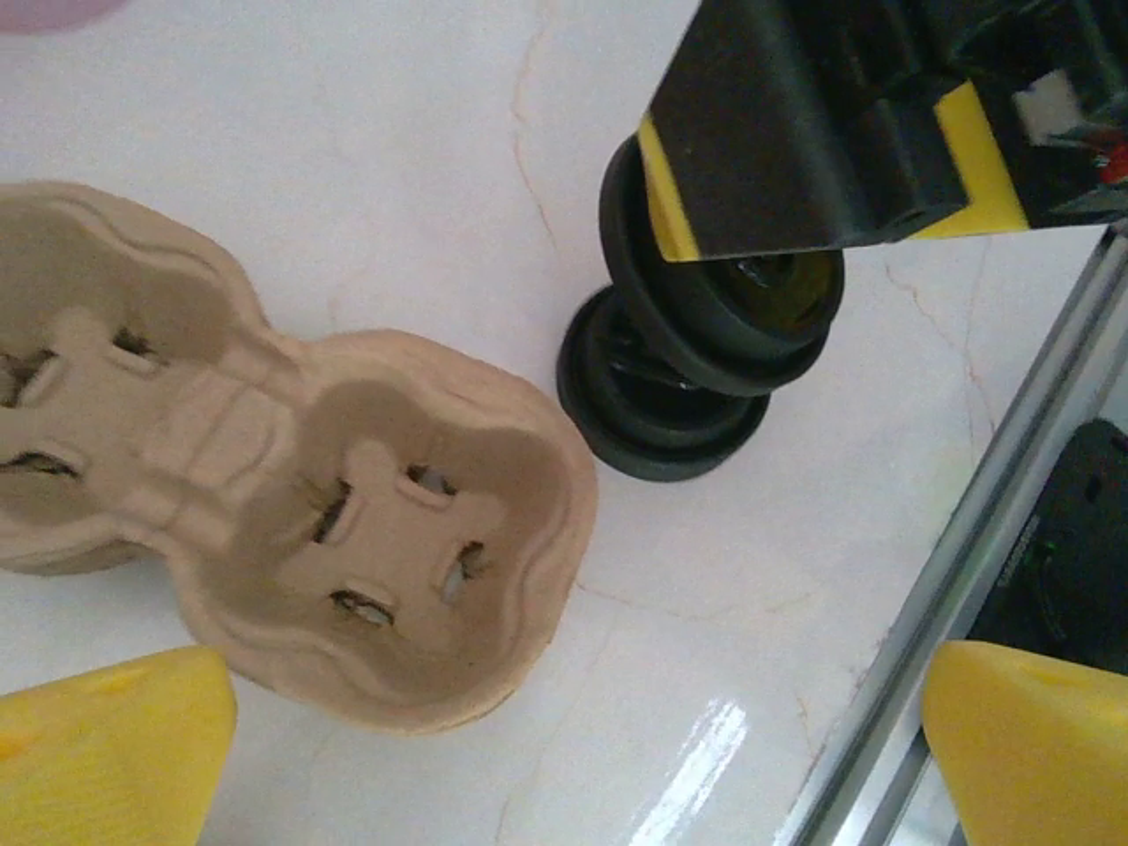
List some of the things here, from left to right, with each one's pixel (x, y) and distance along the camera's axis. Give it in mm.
brown cardboard cup carrier: [386, 531], 231 mm
black plastic part: [656, 434], 267 mm
black dumbbell: [667, 371], 264 mm
black plastic part: [705, 319], 187 mm

